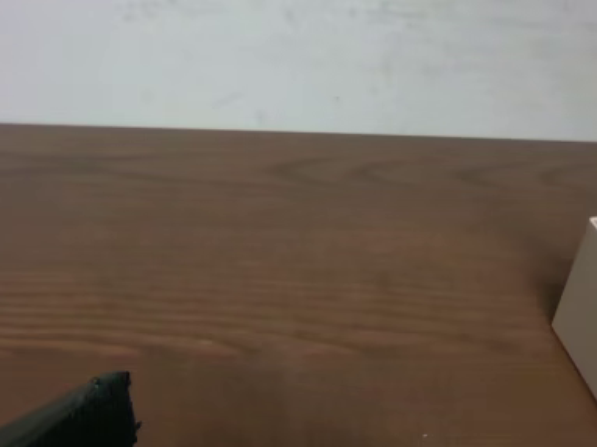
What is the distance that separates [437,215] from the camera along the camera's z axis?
0.460 metres

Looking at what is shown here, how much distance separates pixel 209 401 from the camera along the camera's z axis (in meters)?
0.298

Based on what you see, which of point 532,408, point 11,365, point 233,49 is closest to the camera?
point 532,408

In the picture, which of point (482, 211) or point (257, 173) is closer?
point (482, 211)

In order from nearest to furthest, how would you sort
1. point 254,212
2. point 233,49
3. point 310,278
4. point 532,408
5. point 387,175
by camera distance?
1. point 532,408
2. point 310,278
3. point 254,212
4. point 387,175
5. point 233,49

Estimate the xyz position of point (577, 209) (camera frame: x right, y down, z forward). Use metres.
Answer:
(0.275, -0.014, 0.466)

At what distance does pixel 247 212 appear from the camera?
46.4cm

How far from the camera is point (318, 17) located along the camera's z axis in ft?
1.765

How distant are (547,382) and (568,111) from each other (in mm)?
407

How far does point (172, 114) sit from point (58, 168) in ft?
0.455

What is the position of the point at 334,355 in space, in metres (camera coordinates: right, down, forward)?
(0.024, 0.084, 0.322)

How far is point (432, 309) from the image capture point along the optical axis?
356 millimetres

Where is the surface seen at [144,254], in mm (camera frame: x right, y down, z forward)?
(-119, 24, 415)

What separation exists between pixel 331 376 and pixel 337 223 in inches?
6.62

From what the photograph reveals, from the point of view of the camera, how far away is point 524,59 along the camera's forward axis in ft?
1.801

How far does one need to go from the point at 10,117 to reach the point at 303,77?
33.9cm

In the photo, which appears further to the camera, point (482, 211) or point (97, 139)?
point (97, 139)

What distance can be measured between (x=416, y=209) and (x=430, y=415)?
225mm

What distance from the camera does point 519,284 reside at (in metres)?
0.377

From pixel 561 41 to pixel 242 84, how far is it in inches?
14.41

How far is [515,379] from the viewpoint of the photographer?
0.302 metres

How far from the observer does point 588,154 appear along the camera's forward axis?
57.2cm

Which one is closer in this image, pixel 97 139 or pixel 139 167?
pixel 139 167
